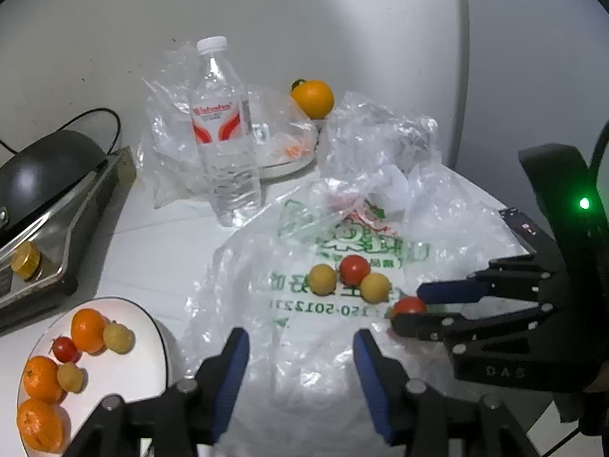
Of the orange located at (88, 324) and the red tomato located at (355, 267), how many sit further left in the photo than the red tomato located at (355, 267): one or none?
one
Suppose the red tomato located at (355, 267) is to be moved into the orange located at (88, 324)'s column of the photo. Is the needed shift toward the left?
yes
